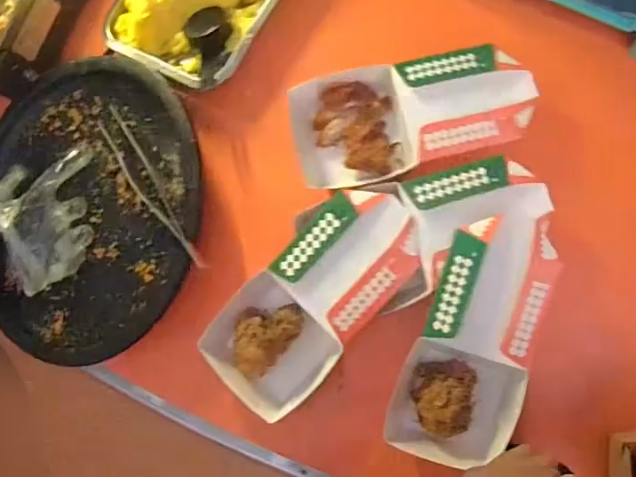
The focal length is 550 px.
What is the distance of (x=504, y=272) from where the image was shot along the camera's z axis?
1.576 feet

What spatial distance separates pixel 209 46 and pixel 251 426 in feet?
1.493

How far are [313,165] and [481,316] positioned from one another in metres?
0.231

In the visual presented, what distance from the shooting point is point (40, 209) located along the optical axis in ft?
1.802

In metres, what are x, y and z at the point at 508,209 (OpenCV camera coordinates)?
(0.177, -0.028, 0.490)

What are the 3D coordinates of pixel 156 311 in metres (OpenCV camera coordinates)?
(-0.175, 0.074, 0.561)

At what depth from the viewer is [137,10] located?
0.598 m

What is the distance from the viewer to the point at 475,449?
49.8 centimetres

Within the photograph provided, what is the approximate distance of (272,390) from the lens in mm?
559

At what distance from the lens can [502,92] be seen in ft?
1.674

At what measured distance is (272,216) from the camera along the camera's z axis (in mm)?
613

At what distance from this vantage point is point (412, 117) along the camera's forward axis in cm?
52.6

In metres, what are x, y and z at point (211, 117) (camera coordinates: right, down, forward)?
(-0.126, -0.137, 0.613)

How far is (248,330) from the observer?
1.802 ft
